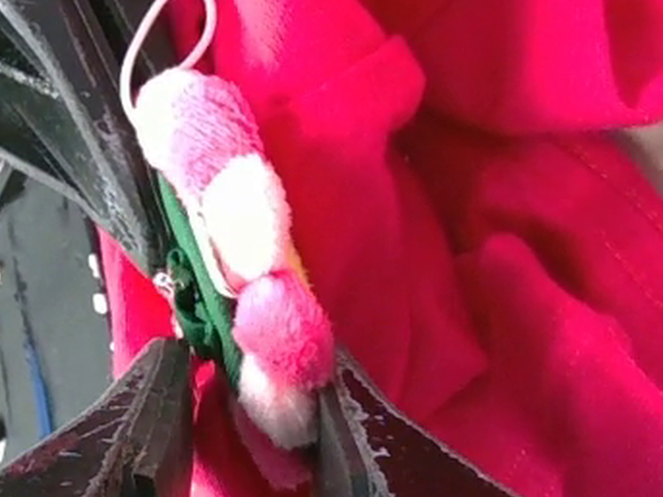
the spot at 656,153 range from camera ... 14.5 centimeters
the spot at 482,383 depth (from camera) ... 14.4 centimeters
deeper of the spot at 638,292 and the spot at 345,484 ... the spot at 638,292
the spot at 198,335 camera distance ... 13.3 centimeters
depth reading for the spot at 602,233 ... 13.7 centimeters
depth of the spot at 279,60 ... 11.7 centimeters
